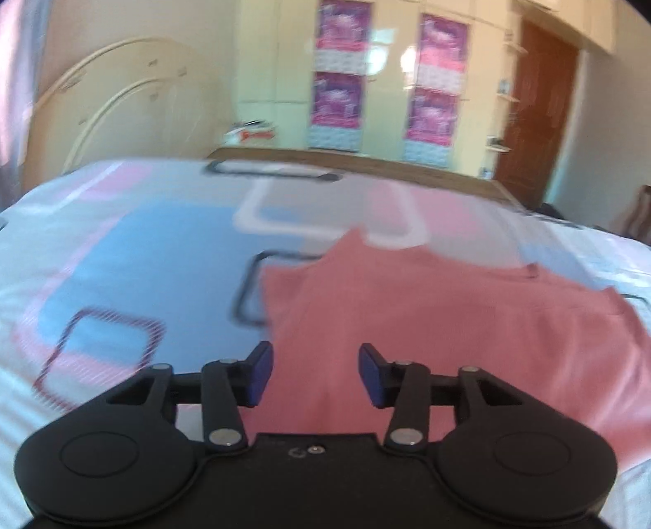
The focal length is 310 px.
camera-to-spot at x=84, y=314 distance: 0.7 ft.
the spot at x=465, y=108 / the spot at x=84, y=314 distance: 8.7 ft.
estimated 3D distance, the spot at x=262, y=50 to the spot at x=534, y=155: 9.4 ft.
camera range to the spot at x=205, y=46: 4.7 ft.
the spot at x=262, y=50 distance from lens: 6.3 ft.
viewer distance to the spot at x=465, y=108: 6.8 ft.
depth of the spot at x=294, y=119: 7.4 ft.
